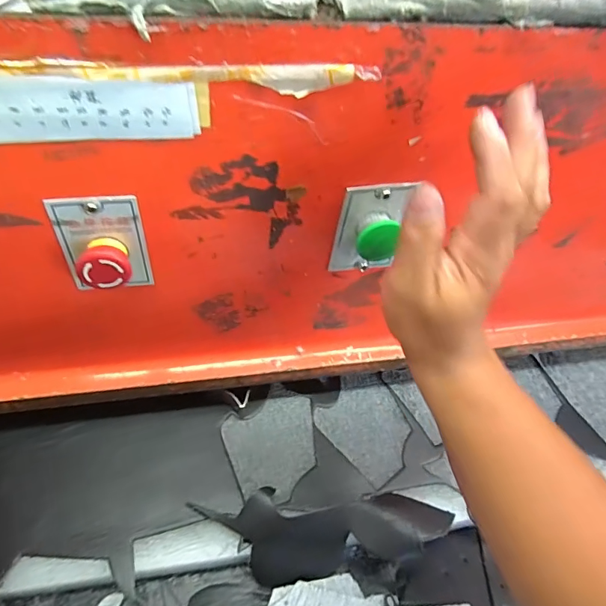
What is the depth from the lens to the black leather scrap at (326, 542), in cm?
41.7
